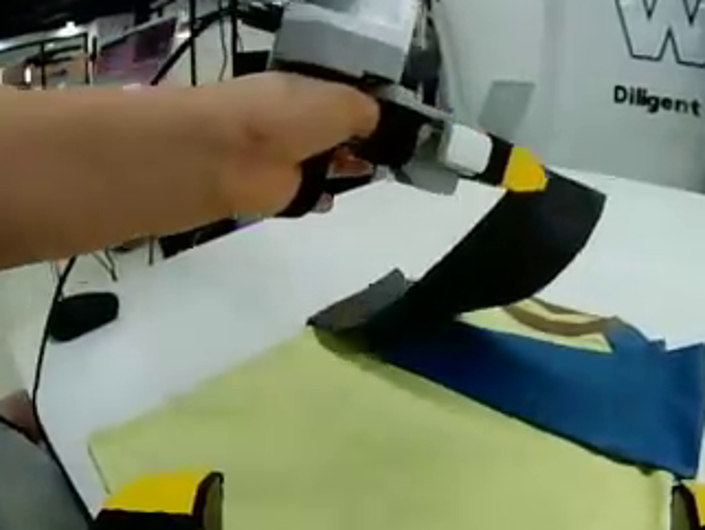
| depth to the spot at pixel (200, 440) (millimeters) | 319 |
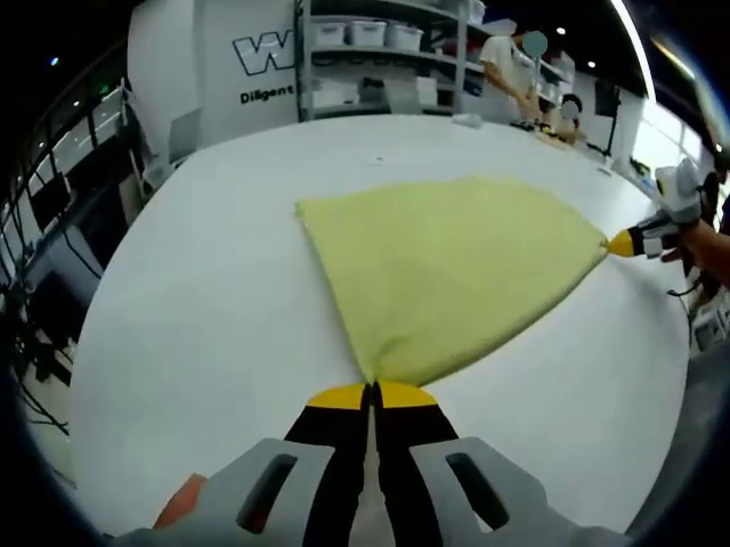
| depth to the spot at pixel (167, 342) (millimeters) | 135 |
